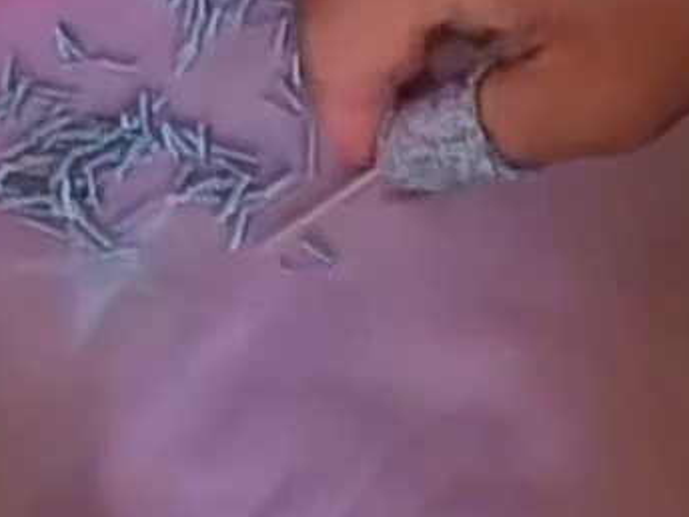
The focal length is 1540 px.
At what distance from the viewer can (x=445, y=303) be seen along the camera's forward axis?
312mm

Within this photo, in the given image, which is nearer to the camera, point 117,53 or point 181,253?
point 181,253

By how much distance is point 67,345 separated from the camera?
1.034 feet

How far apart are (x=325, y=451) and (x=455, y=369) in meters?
0.030

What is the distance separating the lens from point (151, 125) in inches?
13.91

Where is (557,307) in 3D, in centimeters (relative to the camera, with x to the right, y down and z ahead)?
(4.3, 1.0, 30.8)

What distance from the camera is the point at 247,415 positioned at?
0.298 metres

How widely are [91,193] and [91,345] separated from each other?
4.3 cm

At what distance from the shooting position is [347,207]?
13.14 inches

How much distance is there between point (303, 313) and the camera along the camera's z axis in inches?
12.40

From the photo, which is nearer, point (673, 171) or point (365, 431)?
point (365, 431)

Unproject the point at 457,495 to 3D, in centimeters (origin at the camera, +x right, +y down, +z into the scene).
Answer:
(2.1, 4.3, 28.0)

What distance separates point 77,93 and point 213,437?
11.1 centimetres

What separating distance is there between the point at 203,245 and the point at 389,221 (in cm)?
4.0

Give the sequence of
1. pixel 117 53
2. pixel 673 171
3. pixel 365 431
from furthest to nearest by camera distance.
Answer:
pixel 117 53 > pixel 673 171 > pixel 365 431

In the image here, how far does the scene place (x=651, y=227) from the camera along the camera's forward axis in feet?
1.055

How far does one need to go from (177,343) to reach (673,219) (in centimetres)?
10.7

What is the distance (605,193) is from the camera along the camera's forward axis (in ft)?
1.060

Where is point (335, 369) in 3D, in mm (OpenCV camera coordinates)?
(-2, 22, 305)

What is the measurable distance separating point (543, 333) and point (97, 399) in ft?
0.290

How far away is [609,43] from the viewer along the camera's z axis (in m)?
0.280

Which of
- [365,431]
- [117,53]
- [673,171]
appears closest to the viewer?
[365,431]
